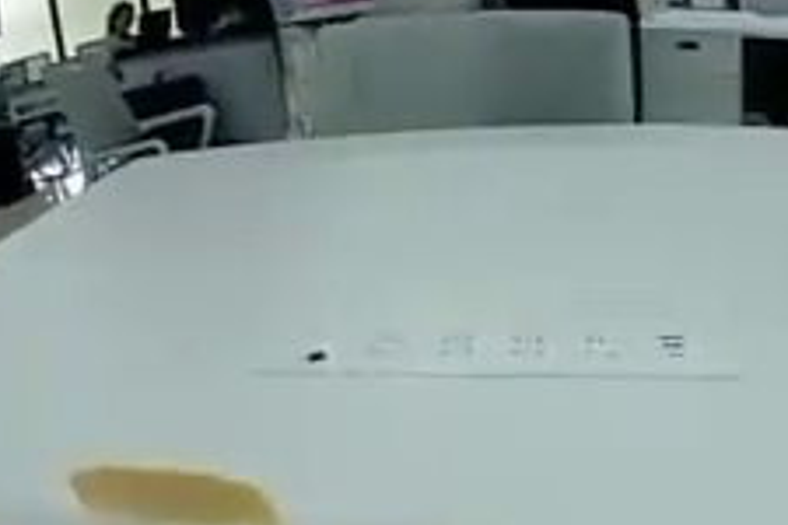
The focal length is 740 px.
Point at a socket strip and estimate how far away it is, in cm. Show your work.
Location: (460, 351)
Endpoints: (288, 355), (719, 355)
Span in the image = 719 - 288 = 431 px
Actual span: about 25.9 cm
Distance from the camera = focal length * actual span / span in the image = 740 * 25.9 / 431 = 44.5 cm
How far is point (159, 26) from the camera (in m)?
3.792
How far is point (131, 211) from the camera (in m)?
0.822
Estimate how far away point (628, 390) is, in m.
0.377
